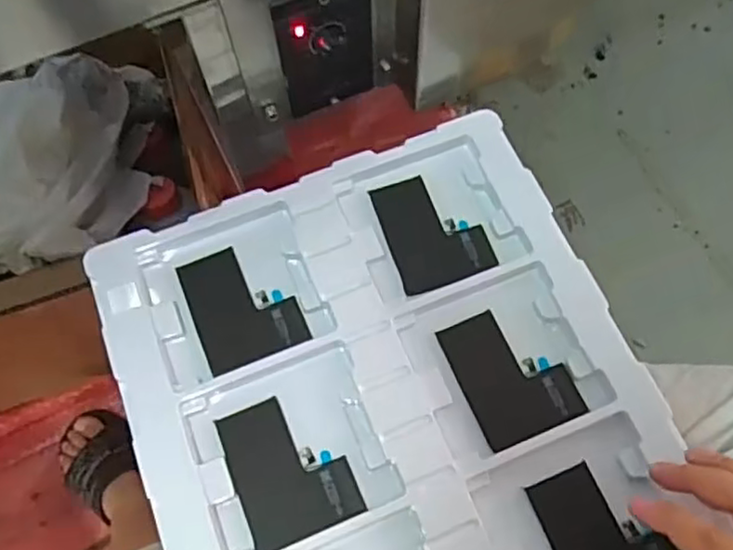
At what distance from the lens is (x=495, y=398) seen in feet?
1.263

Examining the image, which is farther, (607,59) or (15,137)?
(607,59)

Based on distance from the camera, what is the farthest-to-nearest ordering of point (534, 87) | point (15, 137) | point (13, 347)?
point (534, 87) > point (13, 347) > point (15, 137)

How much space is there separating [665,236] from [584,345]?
0.765 meters

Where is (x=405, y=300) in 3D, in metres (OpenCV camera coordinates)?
(0.024, 0.015, 0.406)

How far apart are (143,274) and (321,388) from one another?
0.128m

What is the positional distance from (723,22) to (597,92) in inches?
11.69

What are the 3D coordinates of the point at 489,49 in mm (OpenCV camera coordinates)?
(209, -384, 1146)

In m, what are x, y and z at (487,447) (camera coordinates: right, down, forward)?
(0.067, 0.095, 0.372)

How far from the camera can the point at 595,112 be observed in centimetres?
115.8

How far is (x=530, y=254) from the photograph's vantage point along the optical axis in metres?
0.415

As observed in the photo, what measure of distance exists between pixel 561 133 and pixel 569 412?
847mm

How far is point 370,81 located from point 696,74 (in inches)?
38.67

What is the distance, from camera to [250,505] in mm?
364

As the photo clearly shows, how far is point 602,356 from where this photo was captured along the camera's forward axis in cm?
38.5

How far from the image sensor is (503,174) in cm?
43.1

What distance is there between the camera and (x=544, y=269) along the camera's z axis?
408 millimetres

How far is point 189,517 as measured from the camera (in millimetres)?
357

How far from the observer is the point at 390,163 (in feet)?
1.447

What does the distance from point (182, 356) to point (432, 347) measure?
14.6 centimetres

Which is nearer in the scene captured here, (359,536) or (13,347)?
(359,536)

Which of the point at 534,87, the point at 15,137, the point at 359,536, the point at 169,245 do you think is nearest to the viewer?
the point at 359,536

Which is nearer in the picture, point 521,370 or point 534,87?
point 521,370
